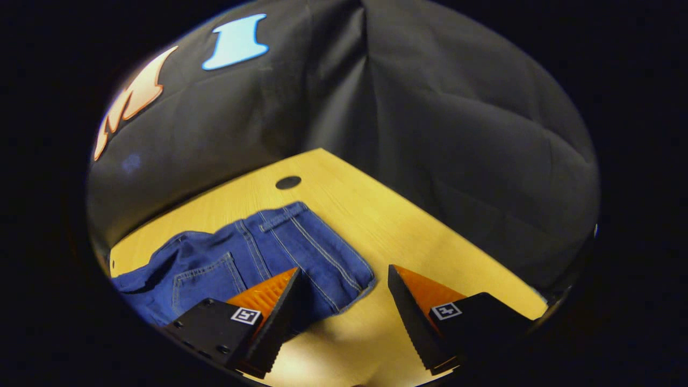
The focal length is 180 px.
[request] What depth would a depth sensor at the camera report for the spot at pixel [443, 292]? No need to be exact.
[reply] It's 8 cm away.
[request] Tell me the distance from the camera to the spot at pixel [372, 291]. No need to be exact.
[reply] About 14 cm from the camera.
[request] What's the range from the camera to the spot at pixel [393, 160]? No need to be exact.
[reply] I'd estimate 59 cm.
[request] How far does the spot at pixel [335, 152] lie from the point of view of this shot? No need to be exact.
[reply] The camera is 55 cm from the spot at pixel [335, 152].
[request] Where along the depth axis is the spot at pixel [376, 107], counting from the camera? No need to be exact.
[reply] About 52 cm.
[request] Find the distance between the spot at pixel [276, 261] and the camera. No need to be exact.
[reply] Estimated at 16 cm.
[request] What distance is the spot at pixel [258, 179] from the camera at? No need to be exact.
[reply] Somewhere near 37 cm.
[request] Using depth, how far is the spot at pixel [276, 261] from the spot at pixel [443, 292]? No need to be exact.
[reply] My estimate is 15 cm.
